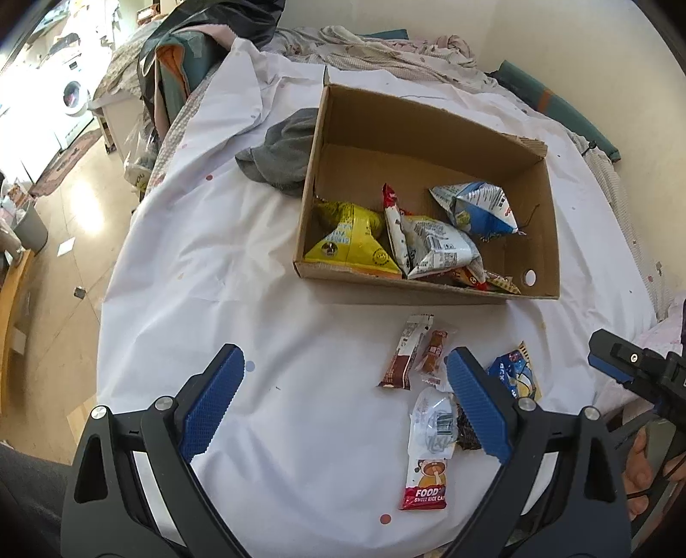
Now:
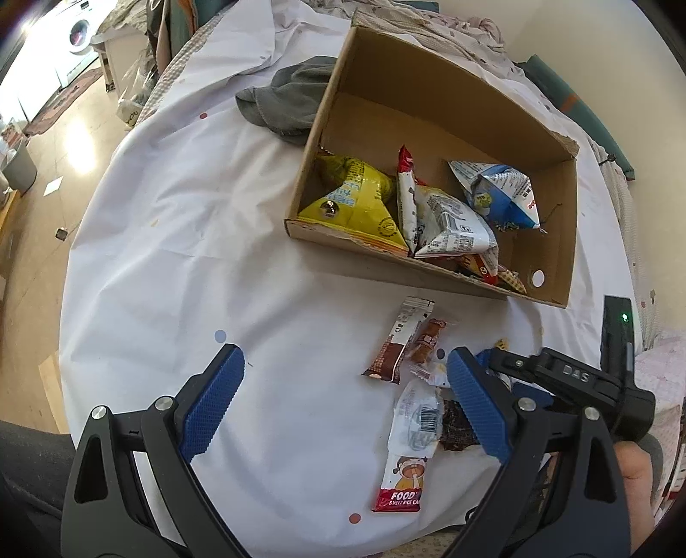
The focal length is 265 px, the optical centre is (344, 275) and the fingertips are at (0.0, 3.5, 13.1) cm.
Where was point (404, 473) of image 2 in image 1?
[425, 471]
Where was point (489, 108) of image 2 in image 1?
[456, 134]
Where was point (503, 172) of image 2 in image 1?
[477, 189]
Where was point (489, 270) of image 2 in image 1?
[477, 278]
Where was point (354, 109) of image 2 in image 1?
[340, 157]
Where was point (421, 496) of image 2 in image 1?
[445, 492]
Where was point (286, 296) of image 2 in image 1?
[302, 327]
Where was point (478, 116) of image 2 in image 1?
[448, 143]
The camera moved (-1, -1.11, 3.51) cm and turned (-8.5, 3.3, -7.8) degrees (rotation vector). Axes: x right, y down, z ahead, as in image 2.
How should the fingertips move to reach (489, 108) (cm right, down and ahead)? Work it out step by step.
Match in image 1: (456, 134)
Lens distortion: too large to triangulate
Depth by eye ≈ 19.8 cm
Right of the camera ≈ 14.7 cm
Down from the camera ≈ -16.8 cm
From the fingertips = (right, down, depth) - fingertips = (14.7, -16.8, 19.8) - (0.0, 3.5, 13.1) = (14.7, -20.3, 6.7) cm
Between the fingers? no
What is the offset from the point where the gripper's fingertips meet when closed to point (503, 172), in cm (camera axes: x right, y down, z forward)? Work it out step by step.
Match in image 1: (477, 189)
Lens distortion: too large to triangulate
Depth by eye ≈ 19.9 cm
Right of the camera ≈ 14.7 cm
Down from the camera ≈ -9.5 cm
From the fingertips = (right, down, depth) - fingertips = (14.7, -9.5, 19.9) - (0.0, 3.5, 13.1) = (14.7, -13.0, 6.8) cm
Between the fingers? no
